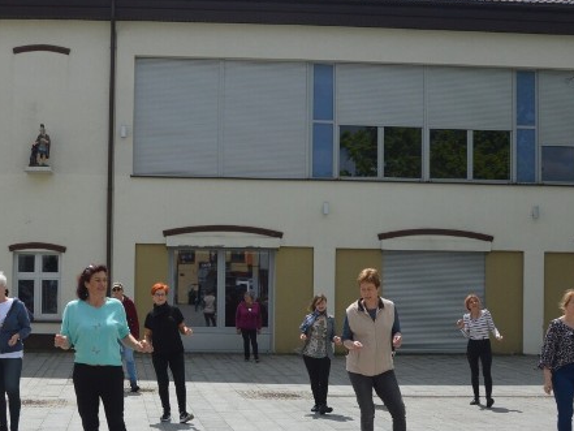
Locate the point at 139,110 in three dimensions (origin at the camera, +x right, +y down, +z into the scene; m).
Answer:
(-3.52, -2.53, 24.07)

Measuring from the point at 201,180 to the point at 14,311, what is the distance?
44.4 feet

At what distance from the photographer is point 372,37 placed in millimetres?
24934

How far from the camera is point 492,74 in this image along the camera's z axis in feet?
84.1

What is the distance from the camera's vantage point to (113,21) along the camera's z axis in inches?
942

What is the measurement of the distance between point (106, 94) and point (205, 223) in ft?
12.7

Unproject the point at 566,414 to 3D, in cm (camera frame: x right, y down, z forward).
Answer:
(273, 196, 1015)

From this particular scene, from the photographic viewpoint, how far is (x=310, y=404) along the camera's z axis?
15.1 meters

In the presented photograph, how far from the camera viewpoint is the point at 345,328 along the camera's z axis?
970 centimetres

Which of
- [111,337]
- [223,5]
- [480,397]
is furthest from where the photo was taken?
[223,5]

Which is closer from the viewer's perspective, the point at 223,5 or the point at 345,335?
the point at 345,335

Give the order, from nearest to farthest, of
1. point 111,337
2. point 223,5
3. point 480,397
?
point 111,337
point 480,397
point 223,5

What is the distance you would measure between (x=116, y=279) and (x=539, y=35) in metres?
11.9

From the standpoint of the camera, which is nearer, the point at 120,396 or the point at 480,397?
the point at 120,396

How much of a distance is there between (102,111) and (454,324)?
9.96 m

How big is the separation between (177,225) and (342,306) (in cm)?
442

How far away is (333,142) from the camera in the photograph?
2475 centimetres

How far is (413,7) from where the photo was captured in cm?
2495

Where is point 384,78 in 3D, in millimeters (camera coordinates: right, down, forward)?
(2353, -3321, 25096)

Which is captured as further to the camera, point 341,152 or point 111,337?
point 341,152

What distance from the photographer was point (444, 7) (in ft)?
82.3

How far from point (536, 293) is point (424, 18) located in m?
7.21

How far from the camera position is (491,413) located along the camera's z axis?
1461cm
